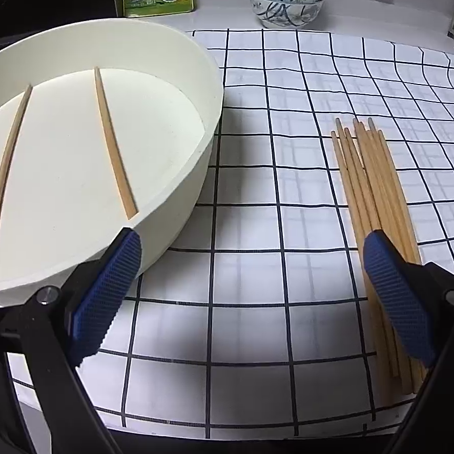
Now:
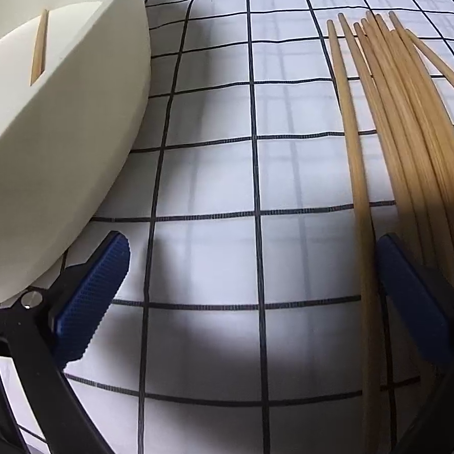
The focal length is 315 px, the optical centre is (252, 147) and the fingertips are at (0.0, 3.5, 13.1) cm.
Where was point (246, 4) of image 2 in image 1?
[266, 101]
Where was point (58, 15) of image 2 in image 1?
[110, 76]
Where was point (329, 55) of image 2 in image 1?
[325, 151]
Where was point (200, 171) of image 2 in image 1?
[242, 223]
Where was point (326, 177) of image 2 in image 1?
[322, 232]
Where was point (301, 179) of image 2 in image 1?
[307, 232]
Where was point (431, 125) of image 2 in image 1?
[391, 203]
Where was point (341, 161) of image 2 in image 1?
[332, 222]
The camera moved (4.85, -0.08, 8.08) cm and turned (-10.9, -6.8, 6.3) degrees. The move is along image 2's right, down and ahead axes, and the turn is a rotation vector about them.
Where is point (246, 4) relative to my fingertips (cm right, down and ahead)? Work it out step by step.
Match in image 1: (266, 101)
Lens distortion: large, but it has little effect on this depth
With the camera's turn undone = (266, 101) rotated by (10.9, 6.8, -6.3) degrees = (297, 33)
Shift in x = 297 − 246 = 51 px
Pixels from centre = 297 − 252 = 45 px
Depth = (focal length × move right − pixels from centre × move ahead) ÷ shift = (315 × 4.85 − 45 × 8.08) ÷ 51 = (1527.75 − 363.6) ÷ 51 = 1164.15 ÷ 51 = 22.8 cm
Right of the camera ≈ -0.5 cm
Down from the camera ≈ -11.2 cm
From the fingertips = (right, down, depth) − fingertips = (-0.5, -11.2, 22.8) − (0.0, 3.5, 13.1) = (-0.5, -14.7, 9.7) cm
Between the fingers? no
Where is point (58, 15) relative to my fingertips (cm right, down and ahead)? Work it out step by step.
Match in image 1: (110, 76)
Lens distortion: too large to triangulate
Estimated depth ≈ 22.5 cm
Right of the camera ≈ -17.5 cm
Down from the camera ≈ -11.9 cm
From the fingertips = (right, down, depth) − fingertips = (-17.5, -11.9, 22.5) − (0.0, 3.5, 13.1) = (-17.5, -15.4, 9.4) cm
Between the fingers? no
